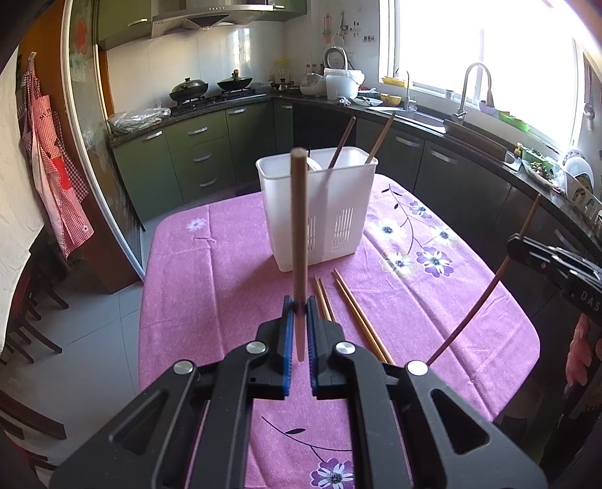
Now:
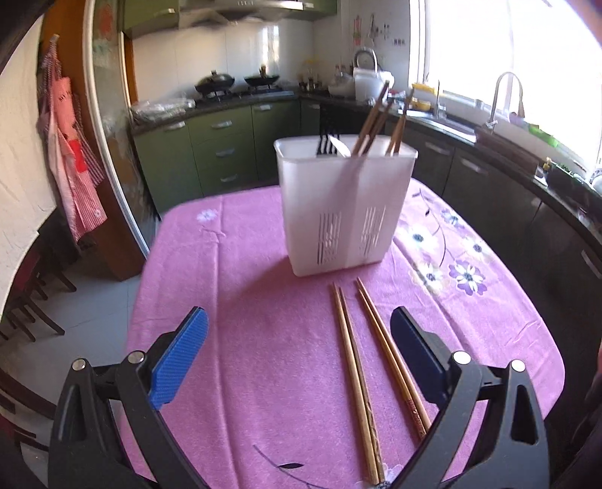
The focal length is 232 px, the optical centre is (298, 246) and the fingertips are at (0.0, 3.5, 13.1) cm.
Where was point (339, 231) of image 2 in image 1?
[315, 232]
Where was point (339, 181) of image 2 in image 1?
[312, 190]
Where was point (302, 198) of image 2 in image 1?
[282, 208]
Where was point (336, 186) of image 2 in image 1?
[310, 194]
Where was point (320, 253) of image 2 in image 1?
[300, 251]
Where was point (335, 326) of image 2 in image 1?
[319, 311]
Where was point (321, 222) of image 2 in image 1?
[299, 226]
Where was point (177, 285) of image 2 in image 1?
[179, 289]
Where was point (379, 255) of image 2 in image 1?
[351, 248]
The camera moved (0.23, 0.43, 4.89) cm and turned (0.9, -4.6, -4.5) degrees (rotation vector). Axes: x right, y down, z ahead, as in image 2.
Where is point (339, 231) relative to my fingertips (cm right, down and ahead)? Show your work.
In image 1: (315, 232)
Lens distortion: small
With the camera's turn undone = (315, 232) rotated by (-0.9, 4.6, 4.5) degrees = (335, 238)
Disparity in y = 238 - 231 = 7 px, too small to triangulate
Depth by eye ~ 25.3 cm
Right of the camera = (x - centre x) * depth / focal length = (339 - 298) * 25.3 / 232 = 4.5 cm
Down from the camera = (y - centre y) * depth / focal length = (231 - 246) * 25.3 / 232 = -1.6 cm
From the fingertips = (right, down, depth) - fingertips = (4.5, -1.6, 25.3) - (0.0, 3.5, 13.1) = (4.5, -5.1, 12.2) cm
Between the fingers? no
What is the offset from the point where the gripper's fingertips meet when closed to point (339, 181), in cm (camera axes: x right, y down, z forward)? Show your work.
In image 1: (312, 190)
Lens distortion: too large to triangulate
Depth by eye ~ 20.7 cm
Right of the camera ~ 3.8 cm
Down from the camera ~ -6.1 cm
From the fingertips = (right, down, depth) - fingertips = (3.8, -6.1, 20.7) - (0.0, 3.5, 13.1) = (3.8, -9.6, 7.6) cm
Between the fingers? no
